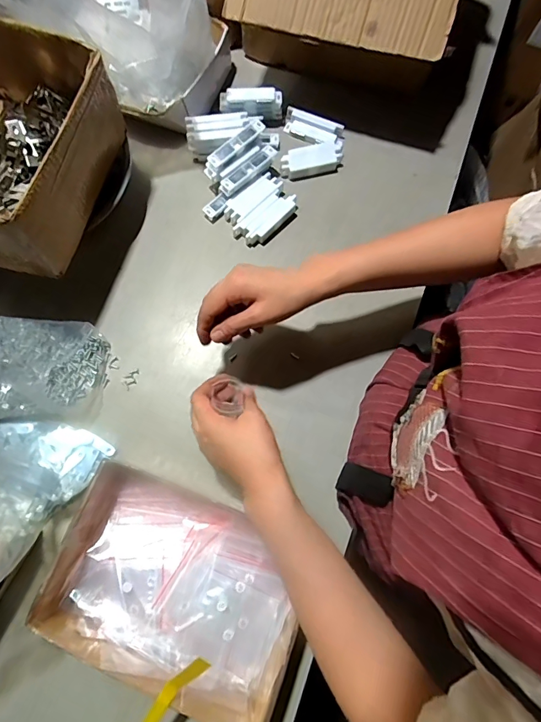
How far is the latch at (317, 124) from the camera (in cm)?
65.6
